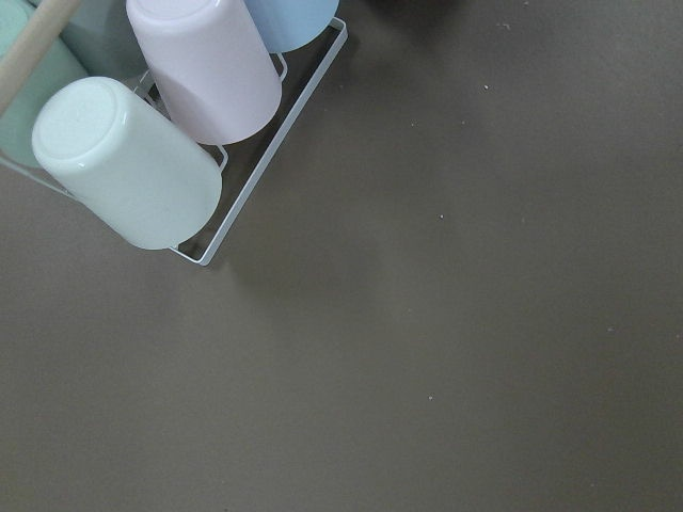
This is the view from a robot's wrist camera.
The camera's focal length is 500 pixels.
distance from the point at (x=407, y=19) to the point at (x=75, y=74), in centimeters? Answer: 26 cm
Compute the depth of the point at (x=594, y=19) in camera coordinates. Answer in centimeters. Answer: 39 cm
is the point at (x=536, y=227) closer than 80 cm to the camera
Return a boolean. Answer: True
